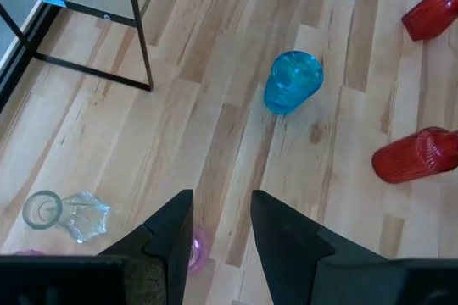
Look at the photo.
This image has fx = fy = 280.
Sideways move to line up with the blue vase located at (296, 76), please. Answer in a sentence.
Compared with the fingertips, the blue vase located at (296, 76) sits off to the side by 113 millimetres to the right.

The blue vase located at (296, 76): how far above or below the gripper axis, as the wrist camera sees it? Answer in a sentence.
To line the gripper up with the blue vase located at (296, 76) in its own frame, it must move 29 millimetres up.

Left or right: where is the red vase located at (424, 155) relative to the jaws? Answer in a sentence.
To center on the red vase located at (424, 155), the arm must translate right.

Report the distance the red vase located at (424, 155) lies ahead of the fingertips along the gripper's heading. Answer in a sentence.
The red vase located at (424, 155) lies ahead of the gripper tips, along the gripper axis, by 217 millimetres.

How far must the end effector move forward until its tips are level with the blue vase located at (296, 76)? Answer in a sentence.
Along where the gripper points, the separation between its tips and the blue vase located at (296, 76) is 275 millimetres.

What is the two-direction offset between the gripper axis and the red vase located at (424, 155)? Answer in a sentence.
In the gripper's own frame, pointing the fingers straight at the red vase located at (424, 155) calls for a shift of 262 millimetres to the right and 59 millimetres down.

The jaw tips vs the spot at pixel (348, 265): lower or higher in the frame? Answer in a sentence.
In the frame, the jaw tips appear higher than the spot at pixel (348, 265).

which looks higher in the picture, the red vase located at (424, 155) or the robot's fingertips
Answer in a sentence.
In the picture, the red vase located at (424, 155) appears higher than the robot's fingertips.

